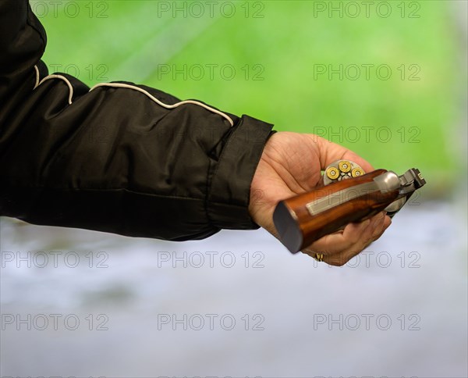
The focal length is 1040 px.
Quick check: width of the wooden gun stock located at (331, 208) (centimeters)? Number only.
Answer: 4.5
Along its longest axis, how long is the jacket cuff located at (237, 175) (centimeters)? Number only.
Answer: 12.1
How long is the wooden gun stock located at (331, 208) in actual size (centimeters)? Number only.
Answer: 12.4
